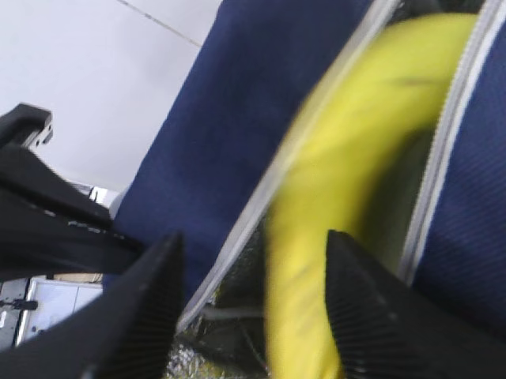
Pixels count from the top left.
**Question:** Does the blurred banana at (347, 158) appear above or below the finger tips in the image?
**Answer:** above

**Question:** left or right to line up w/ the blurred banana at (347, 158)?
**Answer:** right

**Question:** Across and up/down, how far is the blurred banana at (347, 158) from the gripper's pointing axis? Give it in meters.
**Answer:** right 0.033 meters, up 0.024 meters

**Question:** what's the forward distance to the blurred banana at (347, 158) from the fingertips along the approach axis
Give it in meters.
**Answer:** 0.021 meters

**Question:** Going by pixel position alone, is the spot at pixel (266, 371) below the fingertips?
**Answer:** yes

